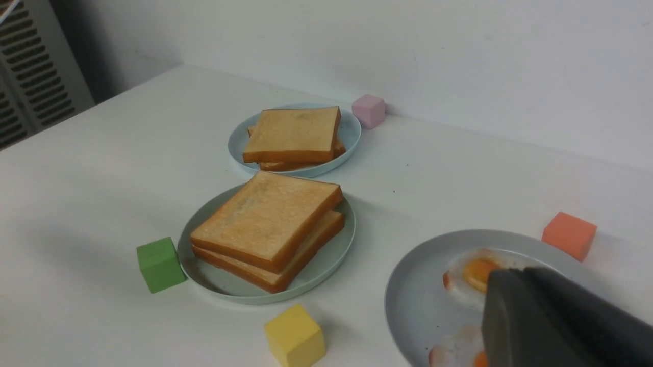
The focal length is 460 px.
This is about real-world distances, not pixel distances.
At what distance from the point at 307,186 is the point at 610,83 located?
34.8cm

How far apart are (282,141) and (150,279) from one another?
23.7 cm

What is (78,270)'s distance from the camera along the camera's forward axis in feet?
1.638

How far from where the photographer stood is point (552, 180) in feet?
1.770

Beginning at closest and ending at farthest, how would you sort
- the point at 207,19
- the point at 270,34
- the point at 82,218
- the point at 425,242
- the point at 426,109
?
1. the point at 425,242
2. the point at 82,218
3. the point at 426,109
4. the point at 270,34
5. the point at 207,19

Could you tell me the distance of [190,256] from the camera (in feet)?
1.601

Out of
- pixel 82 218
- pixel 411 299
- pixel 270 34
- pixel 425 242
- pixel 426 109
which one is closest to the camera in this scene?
pixel 411 299

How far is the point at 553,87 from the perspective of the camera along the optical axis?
54.3 centimetres

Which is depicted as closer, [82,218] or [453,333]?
[453,333]

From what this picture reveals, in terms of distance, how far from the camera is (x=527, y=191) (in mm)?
529

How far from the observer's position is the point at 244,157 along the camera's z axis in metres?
0.590

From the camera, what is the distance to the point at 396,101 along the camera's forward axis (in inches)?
27.01

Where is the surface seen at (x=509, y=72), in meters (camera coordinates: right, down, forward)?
(0.210, -0.145, 0.563)

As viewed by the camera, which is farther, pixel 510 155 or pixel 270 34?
pixel 270 34

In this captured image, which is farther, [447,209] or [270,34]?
[270,34]

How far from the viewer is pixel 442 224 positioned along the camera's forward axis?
0.499m

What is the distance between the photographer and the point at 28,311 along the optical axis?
18.13 inches

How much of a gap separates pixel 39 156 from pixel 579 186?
0.749m

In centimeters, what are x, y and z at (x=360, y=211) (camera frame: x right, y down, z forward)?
(2.8, 2.2, 53.0)

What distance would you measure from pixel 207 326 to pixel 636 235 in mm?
423

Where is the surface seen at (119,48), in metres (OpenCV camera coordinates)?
(-0.493, -0.327, 1.055)

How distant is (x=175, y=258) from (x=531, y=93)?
17.63 inches

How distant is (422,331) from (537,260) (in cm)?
13.3
